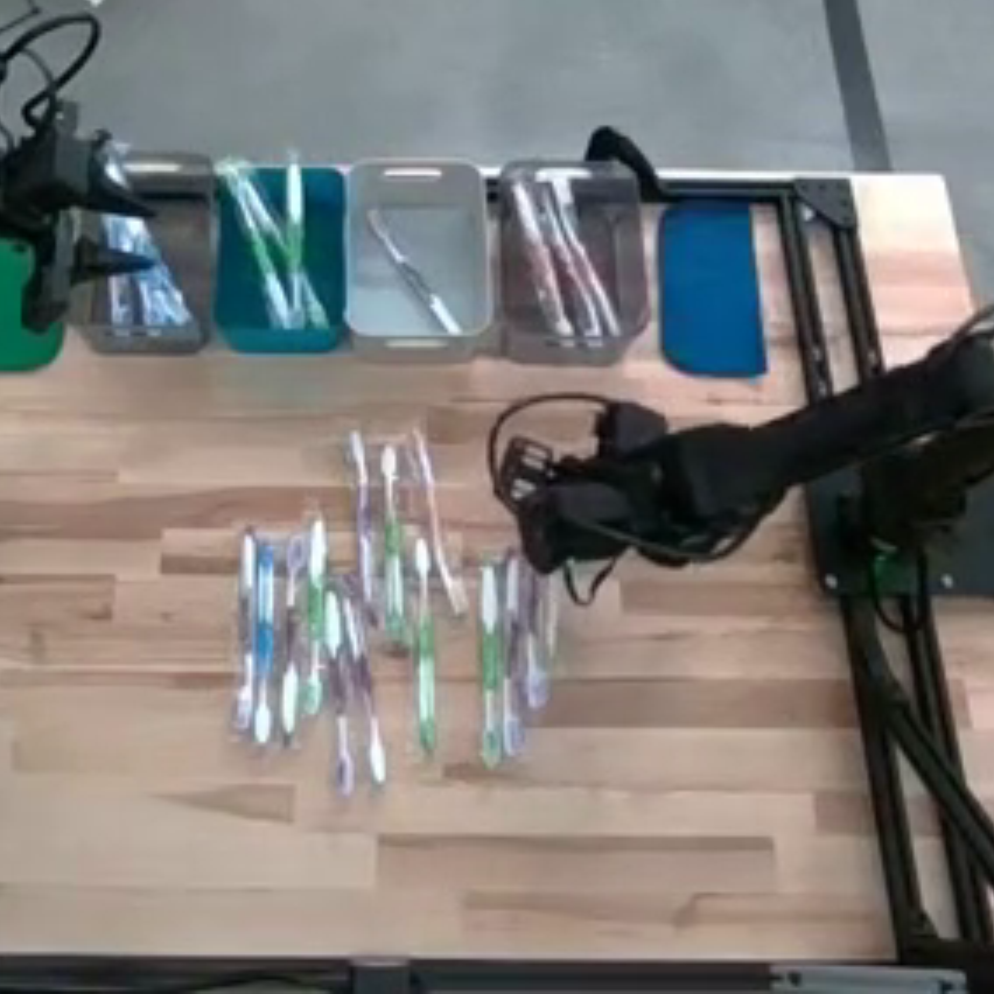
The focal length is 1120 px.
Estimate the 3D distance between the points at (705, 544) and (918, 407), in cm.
16.8
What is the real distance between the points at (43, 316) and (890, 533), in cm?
69.3
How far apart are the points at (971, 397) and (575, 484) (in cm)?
33.2
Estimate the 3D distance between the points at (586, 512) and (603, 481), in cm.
11.6
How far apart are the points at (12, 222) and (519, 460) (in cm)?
43.7
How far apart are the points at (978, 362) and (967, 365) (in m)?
0.006
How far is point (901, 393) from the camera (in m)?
0.700
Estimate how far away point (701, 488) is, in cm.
76.7
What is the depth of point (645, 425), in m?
0.923
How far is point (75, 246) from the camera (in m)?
0.836
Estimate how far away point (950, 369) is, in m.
0.683
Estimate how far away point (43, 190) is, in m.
0.786
